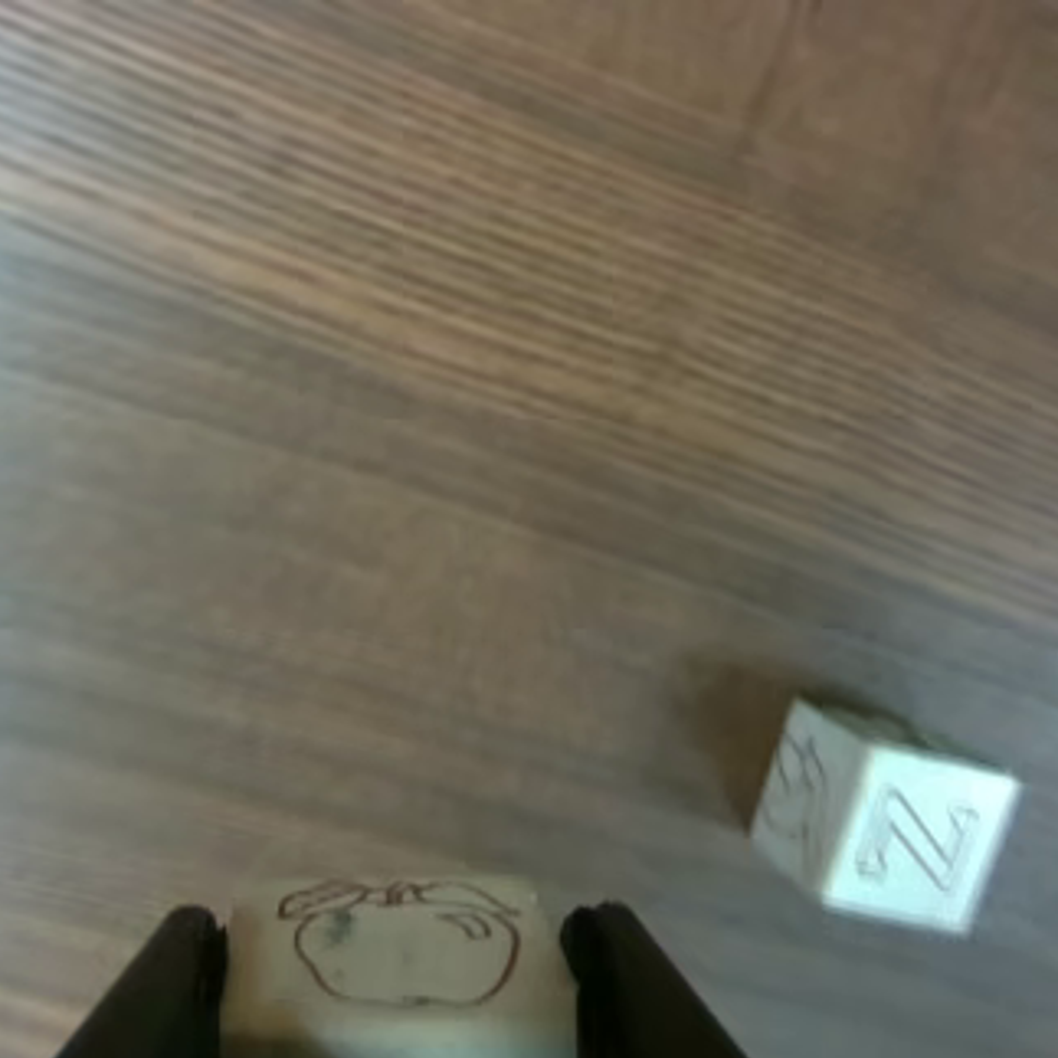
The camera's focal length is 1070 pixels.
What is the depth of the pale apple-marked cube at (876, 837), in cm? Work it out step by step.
Physical size ≈ 3.3 cm
Edges: (852, 911), (911, 734)
Apparent size = √((911 − 852)² + (911 − 734)²) = 187 px
Distance from the camera = focal length × physical size / apparent size = 1070 × 3.3 / 187 = 18.9 cm
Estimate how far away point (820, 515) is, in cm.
20.7
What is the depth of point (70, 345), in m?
0.189
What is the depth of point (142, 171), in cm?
18.6
